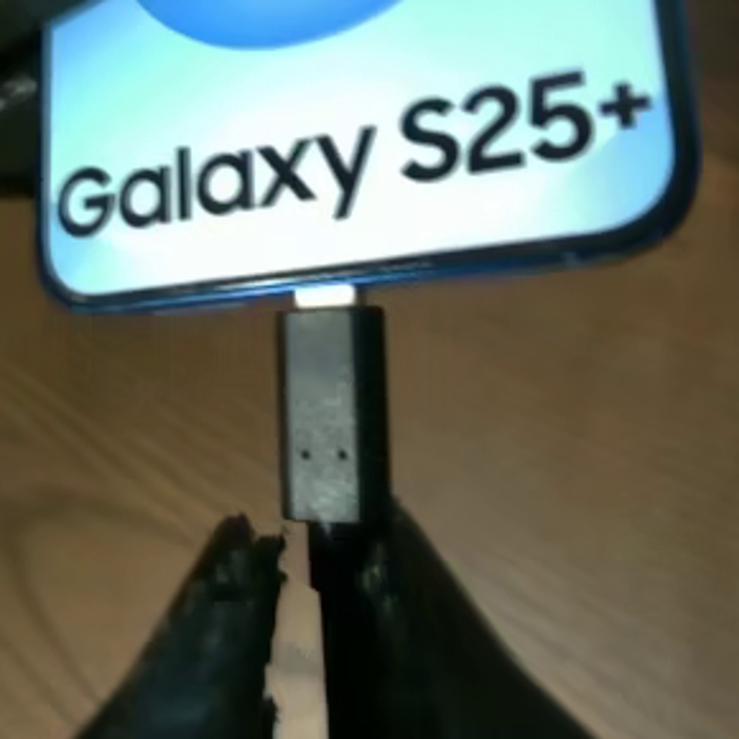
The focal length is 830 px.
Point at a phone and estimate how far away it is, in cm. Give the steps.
Location: (373, 103)
Endpoints: (43, 89), (682, 23)
Size in pixels = √((682 - 43)² + (89 - 23)²) = 642 px
Actual size ≈ 7.0 cm
Depth = focal length · actual size / size in pixels = 830 · 7.0 / 642 = 9.0 cm
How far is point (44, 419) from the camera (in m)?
0.365
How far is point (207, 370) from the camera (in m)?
0.335
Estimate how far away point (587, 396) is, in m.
0.268
